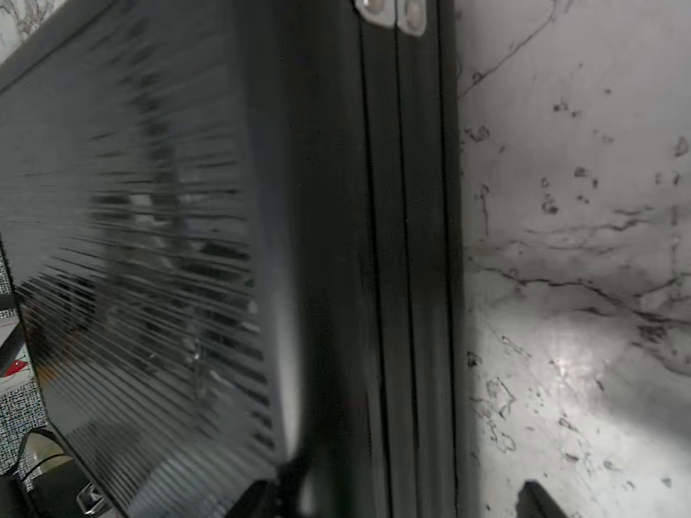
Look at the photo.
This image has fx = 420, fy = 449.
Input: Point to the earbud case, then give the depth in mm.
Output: Can't see any earbud case
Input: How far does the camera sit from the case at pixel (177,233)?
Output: 113 mm
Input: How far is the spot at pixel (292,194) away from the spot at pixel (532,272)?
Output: 71 mm
